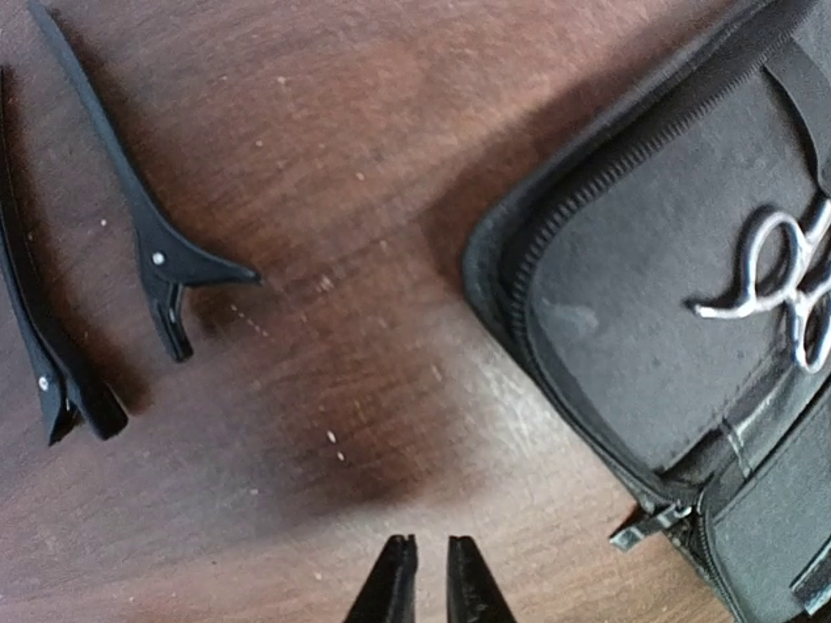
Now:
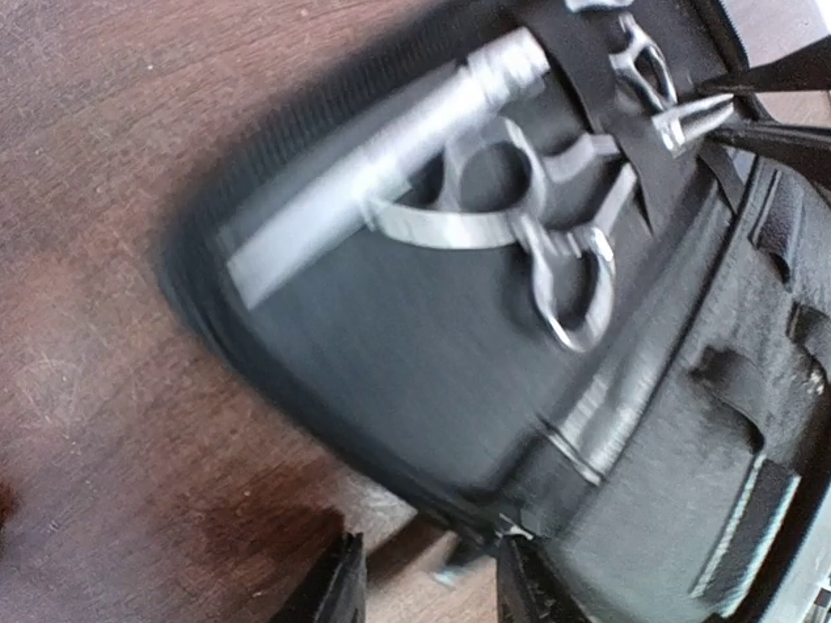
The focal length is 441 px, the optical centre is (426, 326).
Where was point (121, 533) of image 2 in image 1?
[398, 301]
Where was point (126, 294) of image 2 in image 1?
[467, 88]
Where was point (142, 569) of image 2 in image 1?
[403, 344]
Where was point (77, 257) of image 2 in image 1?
[425, 51]
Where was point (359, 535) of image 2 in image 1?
on the gripper
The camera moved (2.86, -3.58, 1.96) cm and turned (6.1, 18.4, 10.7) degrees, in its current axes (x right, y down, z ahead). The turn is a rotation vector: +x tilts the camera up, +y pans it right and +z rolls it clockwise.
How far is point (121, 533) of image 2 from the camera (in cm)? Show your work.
Same point in image 1: (398, 301)
Lens distortion: too large to triangulate
Depth ≈ 7.2 cm
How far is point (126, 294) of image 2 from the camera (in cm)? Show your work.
Same point in image 1: (467, 88)
Lens distortion: too large to triangulate
Depth ≈ 7.2 cm
